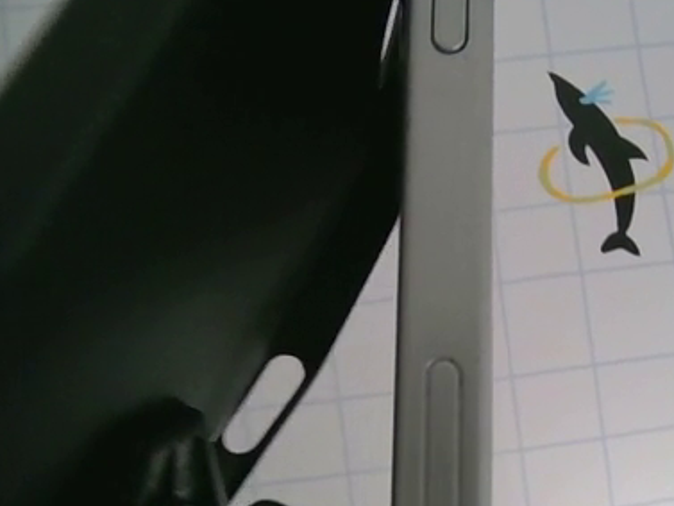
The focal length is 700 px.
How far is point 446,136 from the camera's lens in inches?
2.92

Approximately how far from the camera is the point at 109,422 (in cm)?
8.8

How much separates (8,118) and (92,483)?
0.046 metres

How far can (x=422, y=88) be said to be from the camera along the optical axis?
0.248ft

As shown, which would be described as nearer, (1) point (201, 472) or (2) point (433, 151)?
(2) point (433, 151)

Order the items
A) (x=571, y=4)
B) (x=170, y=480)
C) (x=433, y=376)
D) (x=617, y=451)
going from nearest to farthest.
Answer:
(x=433, y=376), (x=170, y=480), (x=617, y=451), (x=571, y=4)

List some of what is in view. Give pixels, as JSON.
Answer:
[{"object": "black phone case", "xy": [118, 245]}]

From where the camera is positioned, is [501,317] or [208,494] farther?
[501,317]

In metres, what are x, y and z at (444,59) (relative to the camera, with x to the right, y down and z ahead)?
(0.012, -0.021, 0.076)

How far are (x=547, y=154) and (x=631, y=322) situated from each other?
0.176 meters

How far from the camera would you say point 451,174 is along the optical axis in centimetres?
7.3

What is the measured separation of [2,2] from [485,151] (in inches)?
28.28

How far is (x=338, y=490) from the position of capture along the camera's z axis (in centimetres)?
59.6

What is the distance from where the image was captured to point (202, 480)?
3.91 inches

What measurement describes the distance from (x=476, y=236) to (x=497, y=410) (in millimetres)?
571

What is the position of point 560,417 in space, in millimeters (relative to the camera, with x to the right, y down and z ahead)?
(202, 148, 606)

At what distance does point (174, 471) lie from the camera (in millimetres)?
94

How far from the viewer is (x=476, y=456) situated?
63 millimetres
